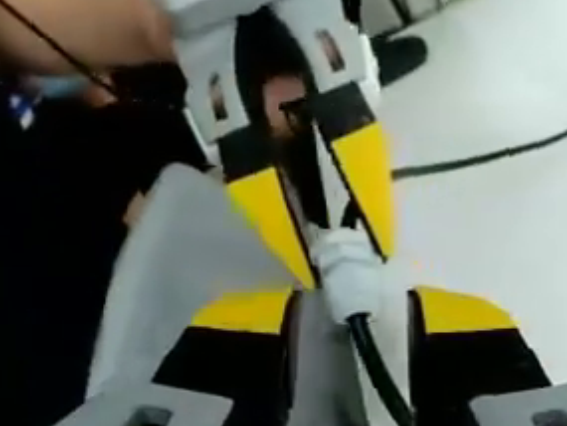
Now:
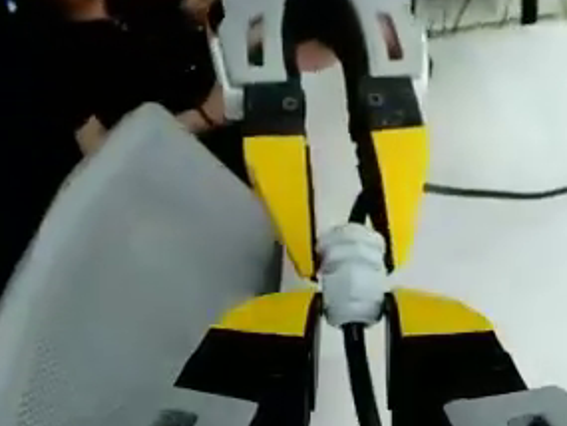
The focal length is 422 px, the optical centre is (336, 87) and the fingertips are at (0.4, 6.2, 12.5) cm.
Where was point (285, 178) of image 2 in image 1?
[267, 208]
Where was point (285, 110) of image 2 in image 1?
[256, 149]
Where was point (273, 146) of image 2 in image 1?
[251, 184]
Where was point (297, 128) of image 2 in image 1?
[268, 162]
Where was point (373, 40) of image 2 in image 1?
[315, 60]
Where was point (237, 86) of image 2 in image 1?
[212, 143]
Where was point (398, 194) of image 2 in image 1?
[369, 190]
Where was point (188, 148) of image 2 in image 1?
[217, 195]
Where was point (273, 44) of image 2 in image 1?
[232, 95]
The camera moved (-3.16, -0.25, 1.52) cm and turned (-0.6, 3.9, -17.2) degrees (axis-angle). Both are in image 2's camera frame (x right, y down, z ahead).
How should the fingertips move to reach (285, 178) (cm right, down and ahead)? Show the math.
Match in image 1: (267, 208)
Lens distortion: small
Corrected for the turn = (267, 208) rotated by (0.6, -3.9, 17.2) degrees = (205, 175)
Shift in x = 205 − 285 = -80 px
Pixels from centre = 205 − 336 = -131 px
Depth = (focal length × move right − pixels from centre × move ahead) ÷ shift = (422 × (-3.16) − (-131) × 1.52) ÷ (-80) = (-1333.52 − (-199.12)) ÷ (-80) = -1134.4 ÷ (-80) = 14.2 cm
Right of the camera = (x − centre x) × depth ÷ focal length = (285 − 336) × 14.2 ÷ 422 = -1.7 cm
Down from the camera = (y − centre y) × depth ÷ focal length = (178 − 87) × 14.2 ÷ 422 = 3.1 cm
Offset = (right, down, depth) − fingertips = (-1.7, 3.1, 14.2) − (0.4, 6.2, 12.5) = (-2.1, -3.1, 1.7) cm
Is that point where the fingertips would close? no
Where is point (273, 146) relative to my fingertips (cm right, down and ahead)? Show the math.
Match in image 1: (251, 184)
Lens distortion: small
Corrected for the turn = (251, 184) rotated by (0.6, -3.9, 17.2) degrees = (196, 147)
Shift in x = 196 − 273 = -77 px
Pixels from centre = 196 − 336 = -140 px
Depth = (focal length × move right − pixels from centre × move ahead) ÷ shift = (422 × (-3.16) − (-140) × 1.52) ÷ (-77) = (-1333.52 − (-212.8)) ÷ (-77) = -1120.72 ÷ (-77) = 14.6 cm
Right of the camera = (x − centre x) × depth ÷ focal length = (273 − 336) × 14.6 ÷ 422 = -2.2 cm
Down from the camera = (y − centre y) × depth ÷ focal length = (146 − 87) × 14.6 ÷ 422 = 2.0 cm
Offset = (right, down, depth) − fingertips = (-2.2, 2.0, 14.6) − (0.4, 6.2, 12.5) = (-2.6, -4.2, 2.1) cm
Is that point where the fingertips would close? no
